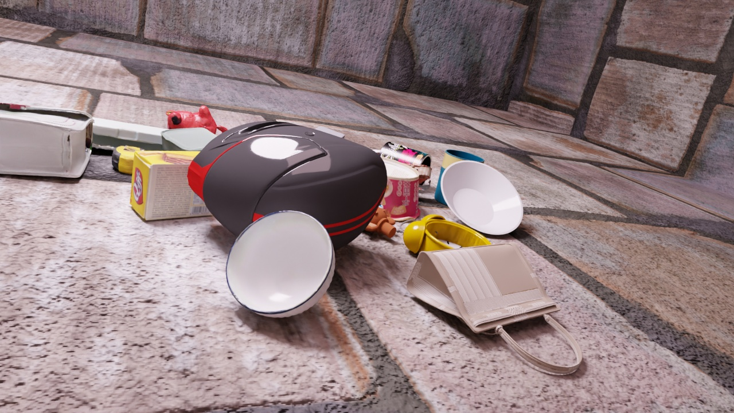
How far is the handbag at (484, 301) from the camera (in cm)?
64.8
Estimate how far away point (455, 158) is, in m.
1.069
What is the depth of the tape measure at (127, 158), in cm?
87.9
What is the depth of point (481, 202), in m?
1.004
